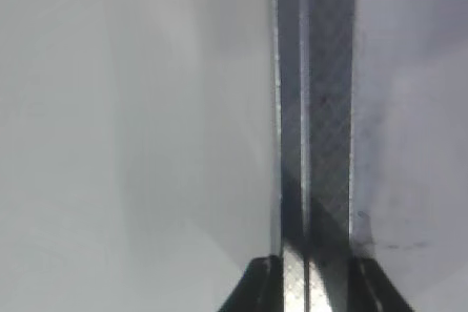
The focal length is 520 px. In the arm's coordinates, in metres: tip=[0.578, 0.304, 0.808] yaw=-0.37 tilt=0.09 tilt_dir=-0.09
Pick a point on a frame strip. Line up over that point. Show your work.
Frame strip: pixel (316, 83)
Where the gripper would land: (313, 295)
Gap right in the picture ≈ 0.000 m
Gap up in the picture ≈ 0.049 m
Picture right, in the arm's axes = (cos(yaw), sin(yaw)) = (cos(-0.37), sin(-0.37)) = (0.932, -0.362)
Picture up, in the arm's axes = (-sin(yaw), cos(yaw)) = (0.362, 0.932)
Move = gap right · picture right + gap up · picture up = 0.000 · (0.932, -0.362) + 0.049 · (0.362, 0.932) = (0.018, 0.046) m
Goal = tip + move = (0.578, 0.304) + (0.018, 0.046) = (0.596, 0.350) m
Distance to move = √(0.018² + 0.046²) = 0.049 m
Already lined up (within 0.02 m)? 0.049 ≥ 0.02, so no
